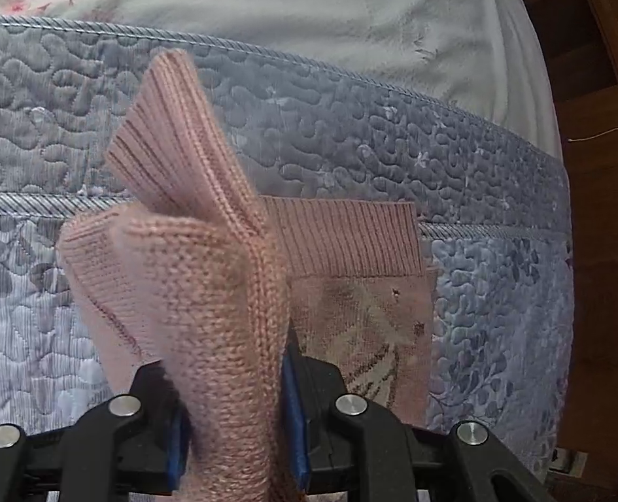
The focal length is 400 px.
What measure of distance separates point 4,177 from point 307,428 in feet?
0.94

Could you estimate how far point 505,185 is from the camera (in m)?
0.53

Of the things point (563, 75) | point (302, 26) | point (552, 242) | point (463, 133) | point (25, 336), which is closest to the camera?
point (25, 336)

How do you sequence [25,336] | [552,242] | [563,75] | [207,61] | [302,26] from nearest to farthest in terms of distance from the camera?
[25,336] → [207,61] → [302,26] → [552,242] → [563,75]

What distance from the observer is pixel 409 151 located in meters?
0.43

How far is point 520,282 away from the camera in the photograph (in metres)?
0.53

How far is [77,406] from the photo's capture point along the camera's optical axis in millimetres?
245

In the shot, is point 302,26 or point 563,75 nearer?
point 302,26

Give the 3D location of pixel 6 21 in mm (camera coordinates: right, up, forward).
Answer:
(-239, 189, 217)

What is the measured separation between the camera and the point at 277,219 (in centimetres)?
33.5

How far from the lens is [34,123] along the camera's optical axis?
0.25 m

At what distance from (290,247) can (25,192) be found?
0.22 metres

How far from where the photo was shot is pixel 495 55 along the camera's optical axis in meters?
0.58

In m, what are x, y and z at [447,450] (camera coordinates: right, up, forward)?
(0.031, -0.042, 0.075)

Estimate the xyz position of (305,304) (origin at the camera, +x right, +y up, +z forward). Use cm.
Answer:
(-0.3, -4.5, 33.7)

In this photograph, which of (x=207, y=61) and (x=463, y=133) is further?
(x=463, y=133)

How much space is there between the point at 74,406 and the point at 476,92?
2.007 feet

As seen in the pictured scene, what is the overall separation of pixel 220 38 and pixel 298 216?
0.18 m

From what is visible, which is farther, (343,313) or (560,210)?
(560,210)

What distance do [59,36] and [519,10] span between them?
0.91m

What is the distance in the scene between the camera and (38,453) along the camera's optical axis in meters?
0.06

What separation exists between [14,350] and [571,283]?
0.84m

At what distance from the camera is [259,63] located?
34.8cm
